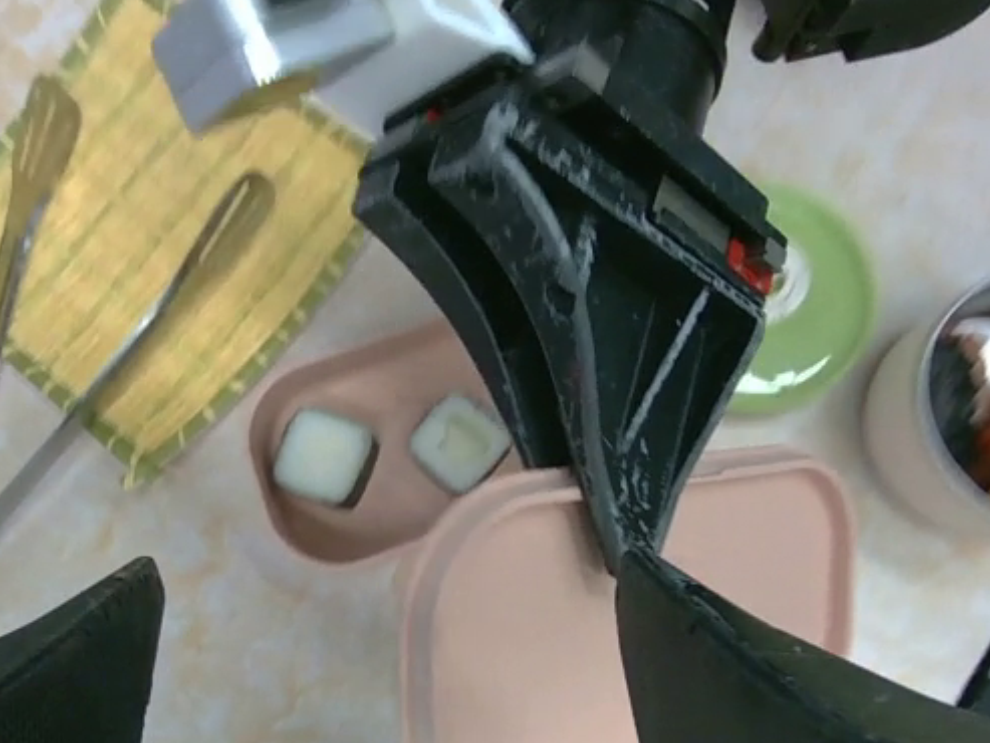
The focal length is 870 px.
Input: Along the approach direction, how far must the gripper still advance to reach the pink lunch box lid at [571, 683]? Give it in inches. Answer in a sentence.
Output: The approach-axis offset between the TCP and the pink lunch box lid at [571, 683] is 0.8in.
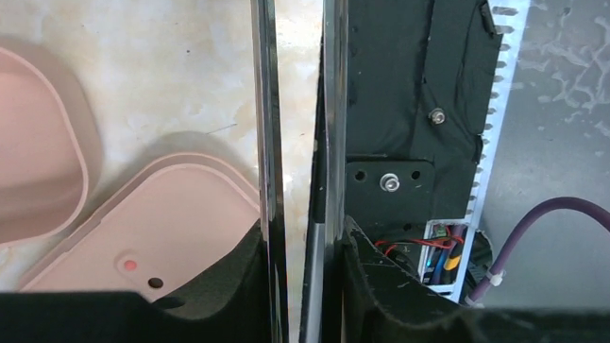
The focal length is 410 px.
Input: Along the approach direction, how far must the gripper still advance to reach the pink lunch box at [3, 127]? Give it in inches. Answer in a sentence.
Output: The approach-axis offset between the TCP and the pink lunch box at [3, 127] is 3.3in.
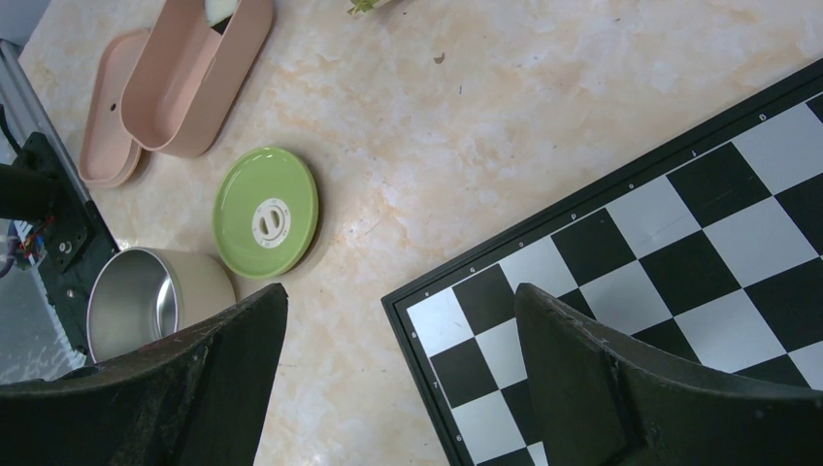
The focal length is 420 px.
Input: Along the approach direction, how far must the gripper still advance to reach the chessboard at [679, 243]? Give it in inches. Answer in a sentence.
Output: The approach-axis offset between the TCP and the chessboard at [679, 243] is 2.5in.
